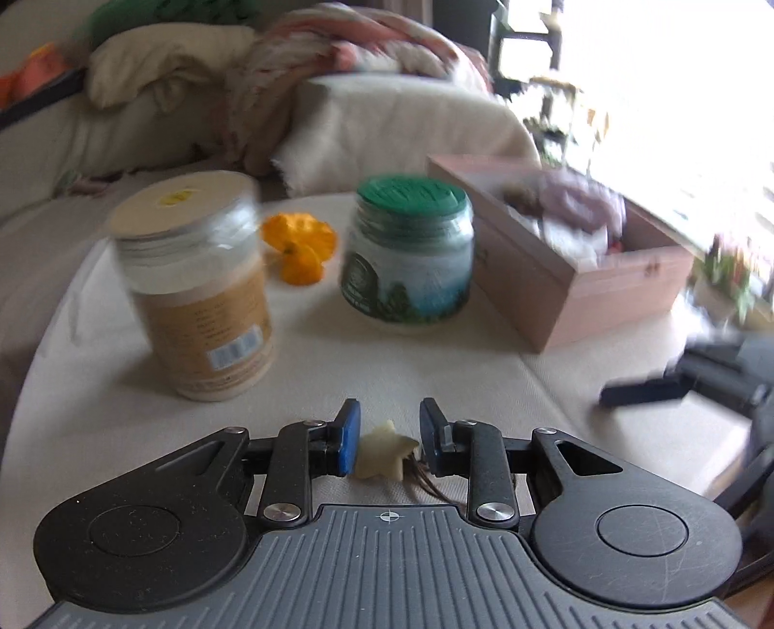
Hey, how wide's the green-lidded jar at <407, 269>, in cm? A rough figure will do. 7 cm
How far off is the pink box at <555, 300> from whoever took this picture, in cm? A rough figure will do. 20 cm
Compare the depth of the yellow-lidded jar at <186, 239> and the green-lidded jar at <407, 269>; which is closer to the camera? the yellow-lidded jar
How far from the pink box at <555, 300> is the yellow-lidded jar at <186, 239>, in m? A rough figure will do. 0.19 m
